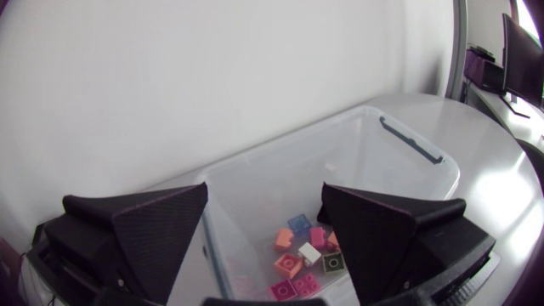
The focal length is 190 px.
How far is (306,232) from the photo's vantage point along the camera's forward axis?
0.961 feet

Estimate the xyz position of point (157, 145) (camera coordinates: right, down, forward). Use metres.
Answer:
(-0.269, 0.018, 0.436)

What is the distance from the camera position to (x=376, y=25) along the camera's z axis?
49.3 cm

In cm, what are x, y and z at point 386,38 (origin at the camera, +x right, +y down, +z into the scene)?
(45.3, -37.0, 53.8)

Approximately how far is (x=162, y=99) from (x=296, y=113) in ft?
1.190

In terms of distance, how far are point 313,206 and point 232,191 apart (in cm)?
16.1

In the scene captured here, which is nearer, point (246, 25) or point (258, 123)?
point (246, 25)

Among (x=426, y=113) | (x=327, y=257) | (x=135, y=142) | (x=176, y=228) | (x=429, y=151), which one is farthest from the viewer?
(x=426, y=113)

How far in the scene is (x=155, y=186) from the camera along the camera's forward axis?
18.60 inches

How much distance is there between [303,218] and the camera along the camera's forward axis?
309mm

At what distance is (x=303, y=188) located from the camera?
28.7cm

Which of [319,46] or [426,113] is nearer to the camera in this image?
[319,46]

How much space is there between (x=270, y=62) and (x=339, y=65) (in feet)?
0.757

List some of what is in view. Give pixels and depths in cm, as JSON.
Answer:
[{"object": "bricks", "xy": [311, 253], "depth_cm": 24.5}, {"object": "container", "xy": [399, 145], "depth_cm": 23.2}]

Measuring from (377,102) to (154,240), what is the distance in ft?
2.448

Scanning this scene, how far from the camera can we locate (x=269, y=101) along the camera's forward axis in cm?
50.1

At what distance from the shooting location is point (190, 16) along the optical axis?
322 mm

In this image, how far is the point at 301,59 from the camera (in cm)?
47.1
